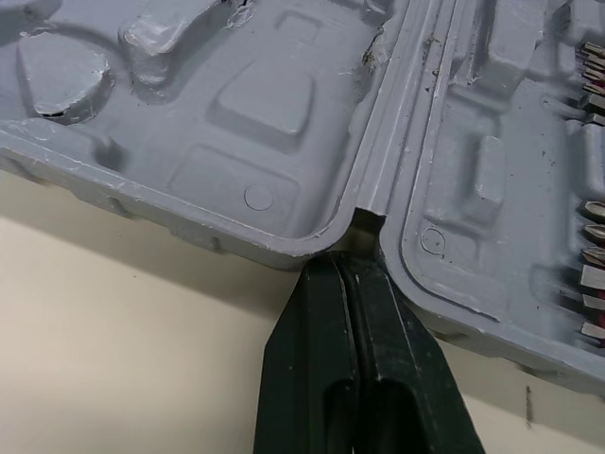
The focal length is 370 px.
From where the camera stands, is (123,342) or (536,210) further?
(536,210)

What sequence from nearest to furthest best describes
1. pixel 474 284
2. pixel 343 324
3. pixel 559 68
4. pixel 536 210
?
pixel 343 324
pixel 474 284
pixel 536 210
pixel 559 68

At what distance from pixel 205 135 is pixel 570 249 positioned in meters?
0.11

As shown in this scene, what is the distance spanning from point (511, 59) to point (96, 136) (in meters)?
0.13

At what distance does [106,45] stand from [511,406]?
0.483 ft

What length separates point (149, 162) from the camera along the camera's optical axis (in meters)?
0.10

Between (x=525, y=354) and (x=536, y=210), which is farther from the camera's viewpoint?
(x=536, y=210)

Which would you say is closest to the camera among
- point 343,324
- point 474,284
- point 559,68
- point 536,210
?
point 343,324

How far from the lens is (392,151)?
0.09 metres

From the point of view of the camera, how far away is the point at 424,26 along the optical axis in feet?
0.39

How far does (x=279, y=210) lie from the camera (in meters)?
0.10

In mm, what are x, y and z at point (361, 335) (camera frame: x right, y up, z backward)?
(9, -18, -62)

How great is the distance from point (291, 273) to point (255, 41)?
0.266 ft

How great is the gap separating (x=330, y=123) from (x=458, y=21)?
0.187 ft

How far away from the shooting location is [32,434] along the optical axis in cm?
7.6

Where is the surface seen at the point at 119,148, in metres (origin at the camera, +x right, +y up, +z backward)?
(-0.049, 0.021, -0.098)

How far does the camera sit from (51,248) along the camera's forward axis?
0.295 feet

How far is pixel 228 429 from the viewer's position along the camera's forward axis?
8.2 centimetres

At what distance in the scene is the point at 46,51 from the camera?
10.1 cm

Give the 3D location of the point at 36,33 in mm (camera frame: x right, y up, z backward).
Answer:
(-76, 55, -104)

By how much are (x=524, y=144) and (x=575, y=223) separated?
0.03m

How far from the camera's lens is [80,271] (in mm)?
90

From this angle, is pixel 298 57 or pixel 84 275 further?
pixel 298 57
